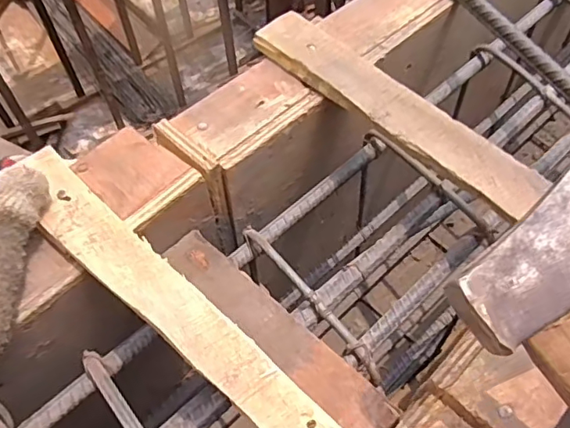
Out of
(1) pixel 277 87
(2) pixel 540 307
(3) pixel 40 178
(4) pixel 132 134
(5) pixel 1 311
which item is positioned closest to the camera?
(2) pixel 540 307

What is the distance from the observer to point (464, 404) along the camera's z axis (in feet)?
0.931

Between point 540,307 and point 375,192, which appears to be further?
point 375,192

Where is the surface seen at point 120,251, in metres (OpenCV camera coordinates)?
(-0.096, 0.024, 0.327)

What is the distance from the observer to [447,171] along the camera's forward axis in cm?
36.7

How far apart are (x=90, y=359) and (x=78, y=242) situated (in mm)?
87

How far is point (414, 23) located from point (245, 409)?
364 mm

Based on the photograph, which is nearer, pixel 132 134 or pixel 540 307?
pixel 540 307

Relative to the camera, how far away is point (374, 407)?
30.9 cm

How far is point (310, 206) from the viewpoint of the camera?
0.443m

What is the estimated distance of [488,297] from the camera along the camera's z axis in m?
0.211

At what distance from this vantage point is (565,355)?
0.208 metres

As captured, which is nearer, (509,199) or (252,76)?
(509,199)

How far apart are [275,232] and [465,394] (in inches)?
7.85

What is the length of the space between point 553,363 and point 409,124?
0.222 m

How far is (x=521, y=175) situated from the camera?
360 mm

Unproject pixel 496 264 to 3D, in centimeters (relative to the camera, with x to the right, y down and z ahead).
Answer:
(9.0, 2.2, 21.5)

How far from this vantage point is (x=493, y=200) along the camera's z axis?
1.147 feet

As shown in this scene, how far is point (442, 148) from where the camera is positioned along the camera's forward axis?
0.376 meters

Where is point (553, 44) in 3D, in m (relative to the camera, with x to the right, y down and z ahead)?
(0.408, -0.252, 0.789)

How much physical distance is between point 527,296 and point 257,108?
266 millimetres

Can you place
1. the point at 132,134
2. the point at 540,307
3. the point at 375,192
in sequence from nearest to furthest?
the point at 540,307
the point at 132,134
the point at 375,192

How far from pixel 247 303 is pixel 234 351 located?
0.071 m
